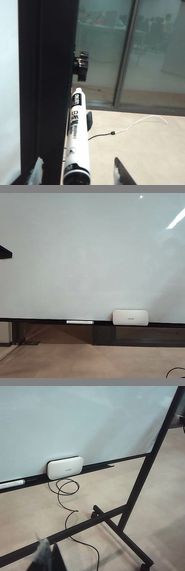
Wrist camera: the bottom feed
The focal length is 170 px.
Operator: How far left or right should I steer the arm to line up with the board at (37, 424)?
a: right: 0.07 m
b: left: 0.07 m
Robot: b
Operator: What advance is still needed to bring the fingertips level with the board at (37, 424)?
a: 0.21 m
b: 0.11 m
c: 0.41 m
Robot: c
